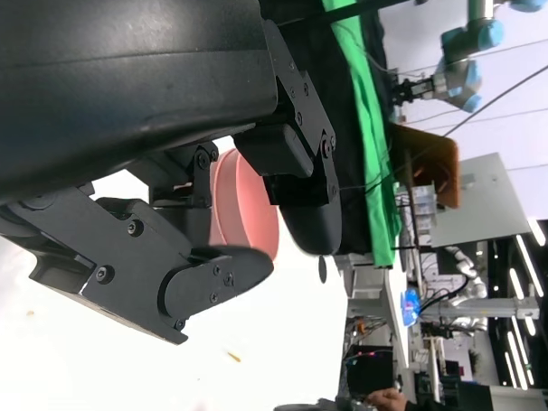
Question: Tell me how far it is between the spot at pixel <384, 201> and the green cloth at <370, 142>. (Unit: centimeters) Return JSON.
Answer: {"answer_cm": 23}

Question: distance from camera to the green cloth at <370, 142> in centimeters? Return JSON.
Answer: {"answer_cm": 99}

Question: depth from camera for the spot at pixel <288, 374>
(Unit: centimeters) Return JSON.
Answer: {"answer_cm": 54}

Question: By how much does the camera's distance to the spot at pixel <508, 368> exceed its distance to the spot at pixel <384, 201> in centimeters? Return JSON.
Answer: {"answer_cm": 273}

